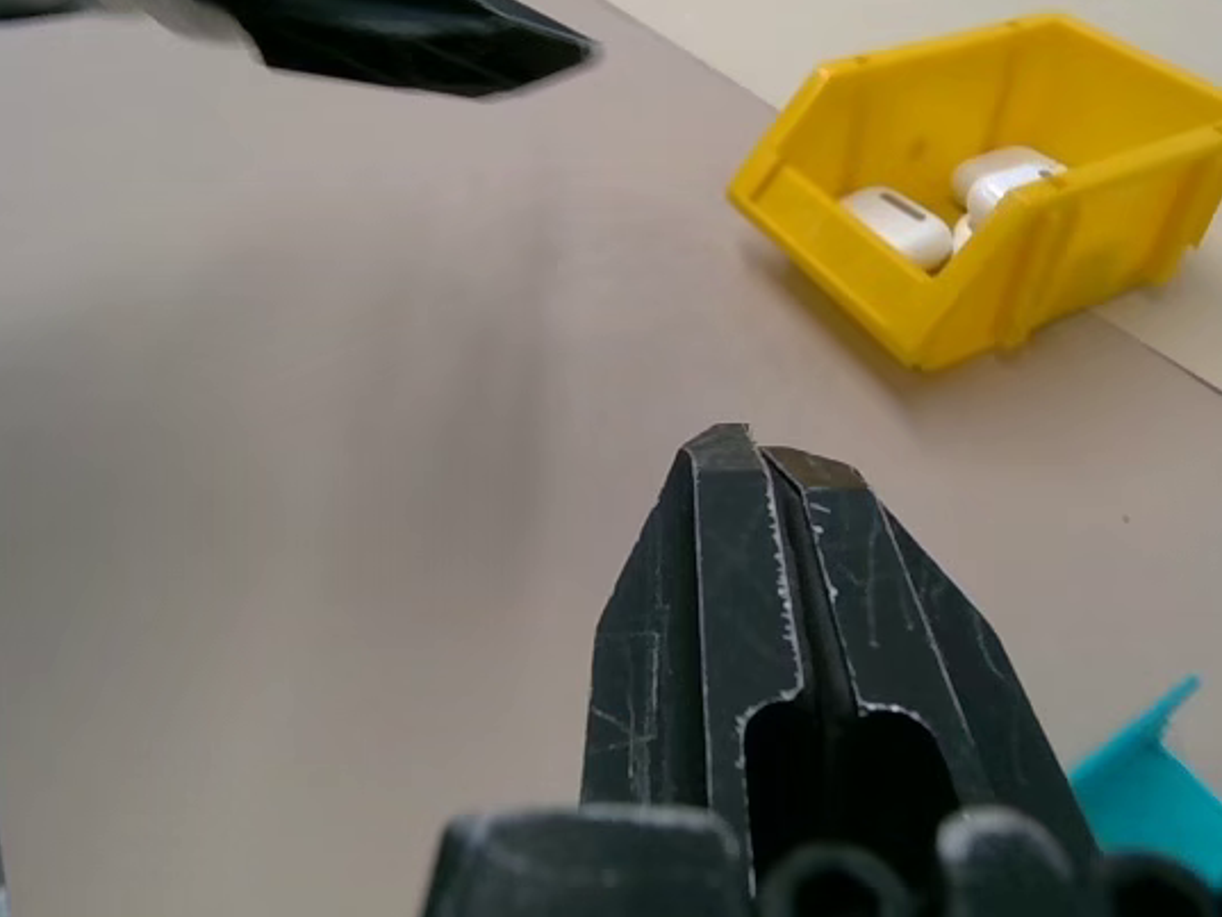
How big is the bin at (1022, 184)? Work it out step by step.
True size ~ 14.6 cm
Edge pixels: (859, 58), (1149, 283)
Size in pixels = sqrt((1149 - 859)**2 + (283 - 58)**2) = 367 px
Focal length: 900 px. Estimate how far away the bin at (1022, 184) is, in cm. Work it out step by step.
Distance = focal length * true size / size in pixels = 900 * 14.6 / 367 = 35.8 cm
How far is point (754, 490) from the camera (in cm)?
7.5
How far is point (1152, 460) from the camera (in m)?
0.29
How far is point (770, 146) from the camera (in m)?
0.35
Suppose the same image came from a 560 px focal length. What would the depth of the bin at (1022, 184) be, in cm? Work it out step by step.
Distance = focal length * true size / size in pixels = 560 * 14.6 / 367 = 22.3 cm
